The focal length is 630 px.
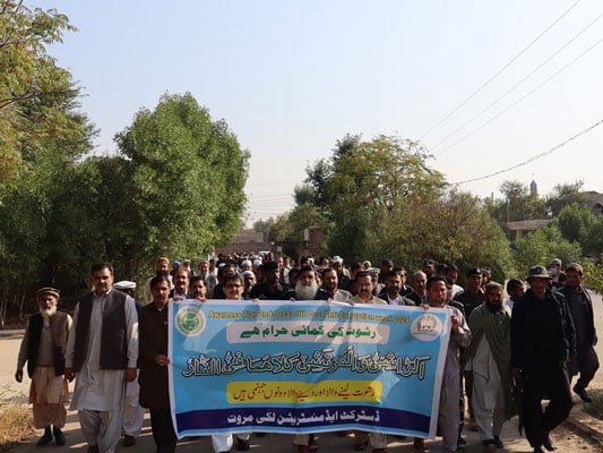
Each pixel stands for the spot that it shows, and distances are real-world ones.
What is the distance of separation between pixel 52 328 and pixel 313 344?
277cm

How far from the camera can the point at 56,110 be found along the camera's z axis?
14.4m

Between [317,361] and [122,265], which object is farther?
[122,265]

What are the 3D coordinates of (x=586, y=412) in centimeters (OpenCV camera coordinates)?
(323, 211, 713)

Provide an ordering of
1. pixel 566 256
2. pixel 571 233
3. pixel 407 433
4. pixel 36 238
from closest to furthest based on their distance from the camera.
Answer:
pixel 407 433 < pixel 36 238 < pixel 566 256 < pixel 571 233

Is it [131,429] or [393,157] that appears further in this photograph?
[393,157]

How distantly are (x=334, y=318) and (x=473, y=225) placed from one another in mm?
17276

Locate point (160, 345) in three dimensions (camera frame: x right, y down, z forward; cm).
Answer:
(-127, 107, 567)

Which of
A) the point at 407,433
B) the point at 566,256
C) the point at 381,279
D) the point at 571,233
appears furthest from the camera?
the point at 571,233

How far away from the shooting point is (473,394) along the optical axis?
627 centimetres

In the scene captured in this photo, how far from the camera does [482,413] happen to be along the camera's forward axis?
6.10 meters

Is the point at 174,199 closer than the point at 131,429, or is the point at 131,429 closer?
the point at 131,429

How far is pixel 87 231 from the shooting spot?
60.1 ft

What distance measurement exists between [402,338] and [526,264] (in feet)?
86.0

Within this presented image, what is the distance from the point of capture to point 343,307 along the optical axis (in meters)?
5.96

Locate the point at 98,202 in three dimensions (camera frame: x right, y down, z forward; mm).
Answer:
(-5980, -718, 18690)

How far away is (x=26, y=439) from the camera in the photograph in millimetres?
6743

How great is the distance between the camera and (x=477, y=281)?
714 cm

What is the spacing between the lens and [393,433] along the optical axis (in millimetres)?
5782

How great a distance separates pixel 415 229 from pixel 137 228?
9789 mm

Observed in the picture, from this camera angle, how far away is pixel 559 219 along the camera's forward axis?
52.7 meters

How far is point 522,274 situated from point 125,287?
24331mm

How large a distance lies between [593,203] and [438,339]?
2713 inches
